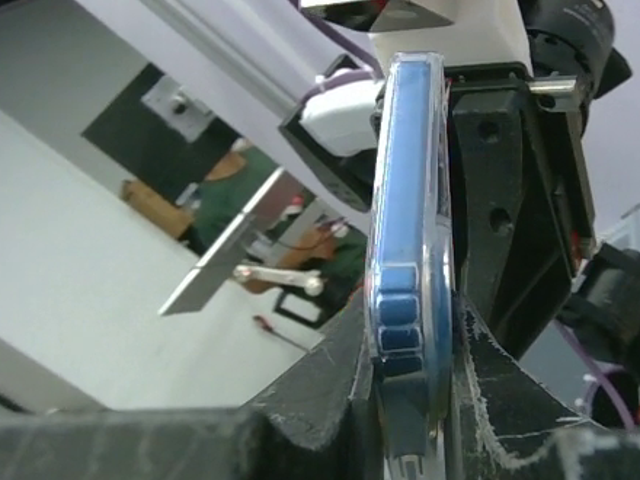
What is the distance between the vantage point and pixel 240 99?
111.1cm

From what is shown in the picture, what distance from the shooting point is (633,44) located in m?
0.679

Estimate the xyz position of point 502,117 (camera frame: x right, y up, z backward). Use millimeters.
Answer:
(61, 41, -202)

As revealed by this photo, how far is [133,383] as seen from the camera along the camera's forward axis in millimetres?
2859

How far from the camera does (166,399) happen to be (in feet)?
9.517

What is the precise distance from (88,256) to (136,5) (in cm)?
216.0

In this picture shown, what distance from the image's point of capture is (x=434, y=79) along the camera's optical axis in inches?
4.58

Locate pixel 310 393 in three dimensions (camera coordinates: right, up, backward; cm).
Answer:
(-0.1, -2.1, -8.7)

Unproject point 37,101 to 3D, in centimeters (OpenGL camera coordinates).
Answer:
(-139.4, 69.8, -338.5)

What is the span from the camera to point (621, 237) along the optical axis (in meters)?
0.777

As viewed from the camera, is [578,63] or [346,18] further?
[578,63]

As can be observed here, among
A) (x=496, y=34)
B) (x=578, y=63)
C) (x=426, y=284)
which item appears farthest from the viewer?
(x=578, y=63)

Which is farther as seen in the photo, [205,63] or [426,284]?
[205,63]

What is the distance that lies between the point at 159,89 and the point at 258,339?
86.10 inches

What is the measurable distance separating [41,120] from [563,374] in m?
3.210

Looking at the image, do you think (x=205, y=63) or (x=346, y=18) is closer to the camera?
(x=346, y=18)

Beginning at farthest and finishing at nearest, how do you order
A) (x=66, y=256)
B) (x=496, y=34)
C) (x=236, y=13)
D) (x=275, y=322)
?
(x=275, y=322) → (x=66, y=256) → (x=236, y=13) → (x=496, y=34)

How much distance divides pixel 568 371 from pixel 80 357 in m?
2.475

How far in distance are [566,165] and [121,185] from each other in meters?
3.351

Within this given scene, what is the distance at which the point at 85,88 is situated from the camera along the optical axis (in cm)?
355.3

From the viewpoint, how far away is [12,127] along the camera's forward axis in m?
3.156

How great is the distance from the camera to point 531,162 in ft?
0.717

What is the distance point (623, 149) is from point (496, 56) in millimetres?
635
